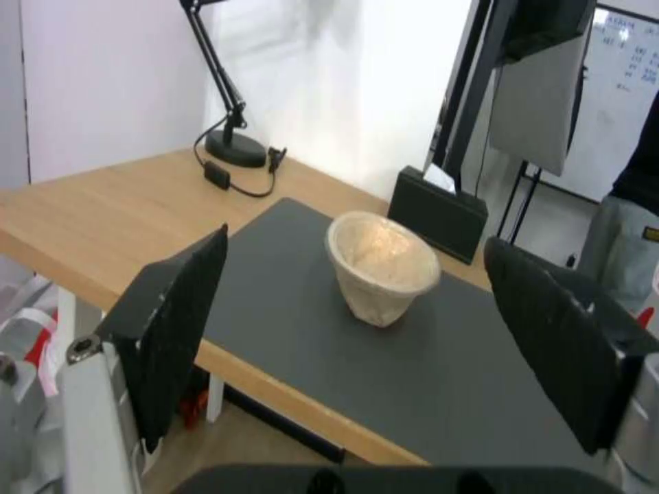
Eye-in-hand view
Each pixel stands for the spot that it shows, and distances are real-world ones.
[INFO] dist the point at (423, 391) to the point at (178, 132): 96.0 cm
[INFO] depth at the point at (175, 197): 55.6 cm
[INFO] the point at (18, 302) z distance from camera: 86.5 cm
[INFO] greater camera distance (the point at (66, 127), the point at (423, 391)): The point at (66, 127)
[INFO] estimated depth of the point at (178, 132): 103.6 cm
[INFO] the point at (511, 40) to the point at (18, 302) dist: 142.4 cm
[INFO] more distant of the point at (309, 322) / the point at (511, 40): The point at (511, 40)
